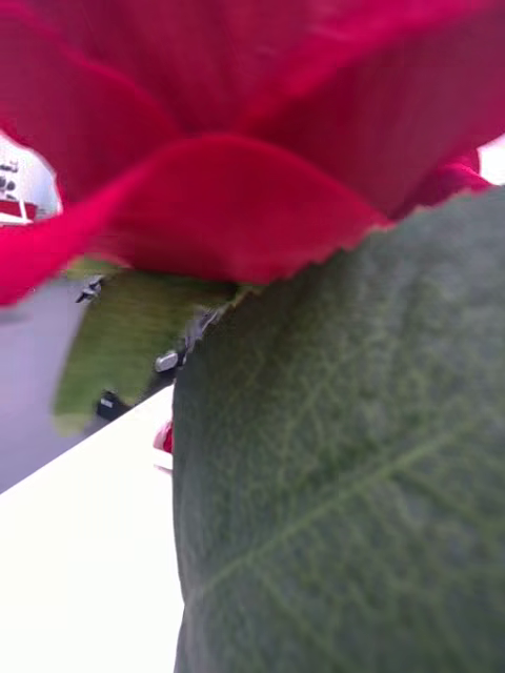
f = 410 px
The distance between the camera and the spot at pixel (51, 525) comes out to fifty-eight centimetres.
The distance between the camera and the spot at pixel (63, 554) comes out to fifty-four centimetres.
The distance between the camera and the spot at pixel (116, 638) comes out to forty-five centimetres.
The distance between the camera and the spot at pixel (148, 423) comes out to ninety-one centimetres.
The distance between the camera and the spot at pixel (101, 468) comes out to seventy-three centimetres.
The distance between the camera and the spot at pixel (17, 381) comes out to two hundred forty-nine centimetres.
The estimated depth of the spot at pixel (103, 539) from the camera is fifty-eight centimetres.
